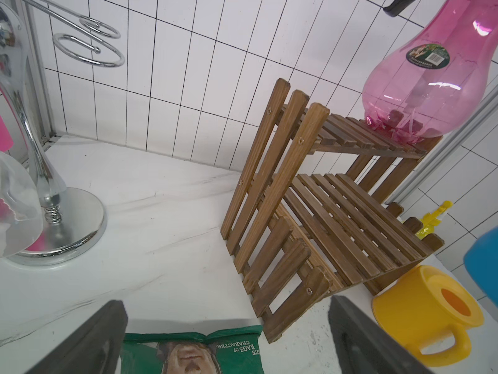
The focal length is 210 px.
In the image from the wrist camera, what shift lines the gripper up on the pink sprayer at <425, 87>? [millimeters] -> Just 275 mm to the right and 74 mm up.
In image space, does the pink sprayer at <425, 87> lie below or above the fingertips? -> The pink sprayer at <425, 87> appears above the fingertips in the image.
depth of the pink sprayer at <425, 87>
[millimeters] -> I'd say 279 mm.
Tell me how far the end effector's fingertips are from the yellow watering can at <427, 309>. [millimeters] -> 416 mm in a straight line.
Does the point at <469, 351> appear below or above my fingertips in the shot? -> In the shot, the point at <469, 351> is below the fingertips.
